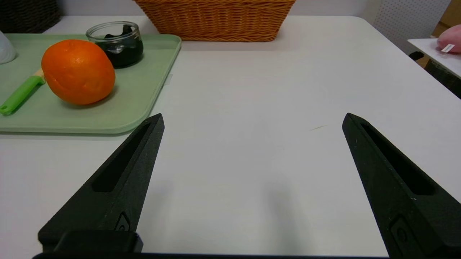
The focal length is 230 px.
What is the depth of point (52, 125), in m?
0.264
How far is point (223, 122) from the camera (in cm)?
27.0
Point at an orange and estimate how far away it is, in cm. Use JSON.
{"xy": [78, 72], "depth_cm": 25.3}
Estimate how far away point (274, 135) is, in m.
0.254
